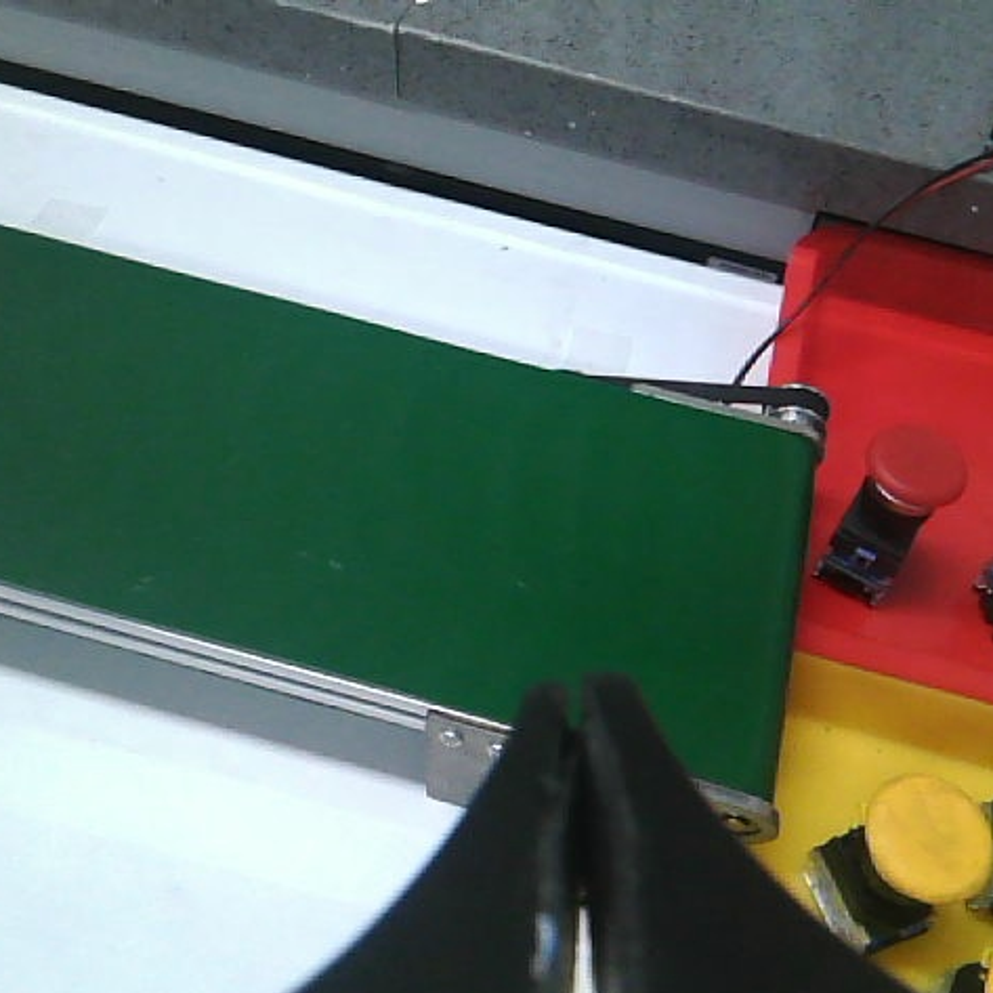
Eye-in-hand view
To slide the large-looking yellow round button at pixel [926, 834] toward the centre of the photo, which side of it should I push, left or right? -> right
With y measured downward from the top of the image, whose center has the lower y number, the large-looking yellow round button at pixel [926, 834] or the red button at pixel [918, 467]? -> the red button
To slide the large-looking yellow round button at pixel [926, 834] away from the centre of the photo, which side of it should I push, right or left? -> left
